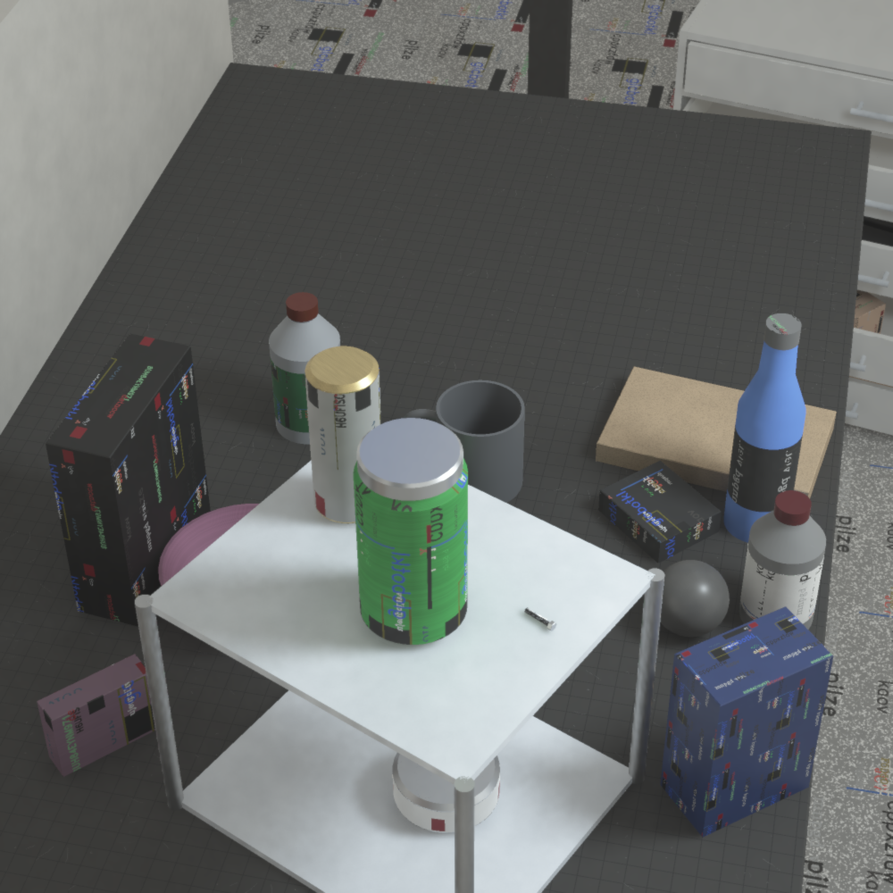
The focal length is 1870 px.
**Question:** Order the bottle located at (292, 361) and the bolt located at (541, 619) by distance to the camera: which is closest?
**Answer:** the bolt

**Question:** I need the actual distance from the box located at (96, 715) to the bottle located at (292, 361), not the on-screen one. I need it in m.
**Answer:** That's roughly 0.42 m.

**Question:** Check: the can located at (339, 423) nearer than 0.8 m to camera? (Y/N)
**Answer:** N

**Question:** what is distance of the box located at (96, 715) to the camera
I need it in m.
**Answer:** I'd say 1.50 m.

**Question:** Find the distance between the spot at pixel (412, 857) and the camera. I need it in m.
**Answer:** That's 1.45 m.

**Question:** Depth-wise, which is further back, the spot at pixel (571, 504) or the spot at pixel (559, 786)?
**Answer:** That would be the spot at pixel (571, 504).

